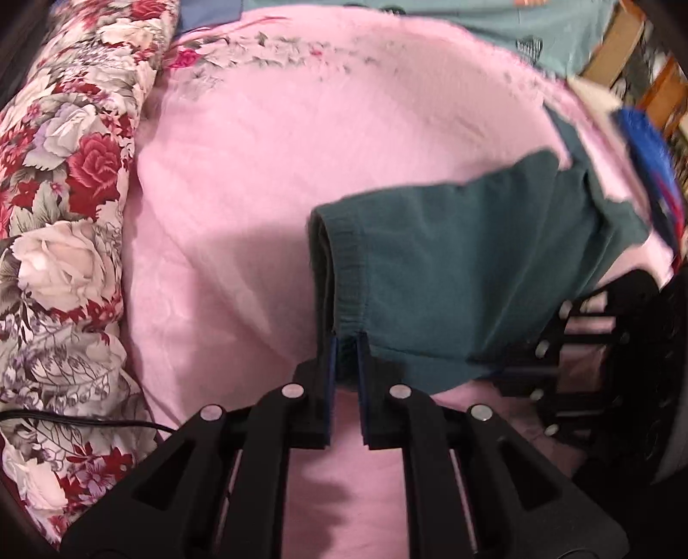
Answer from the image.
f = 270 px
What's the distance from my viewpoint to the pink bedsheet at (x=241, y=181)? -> About 180 mm
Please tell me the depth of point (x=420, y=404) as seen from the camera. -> About 73 mm
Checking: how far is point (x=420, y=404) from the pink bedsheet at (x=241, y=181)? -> About 183 mm
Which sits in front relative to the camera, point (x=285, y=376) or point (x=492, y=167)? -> Point (x=285, y=376)
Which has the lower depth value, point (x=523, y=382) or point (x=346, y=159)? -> Point (x=523, y=382)
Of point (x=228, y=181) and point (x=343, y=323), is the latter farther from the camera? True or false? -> False
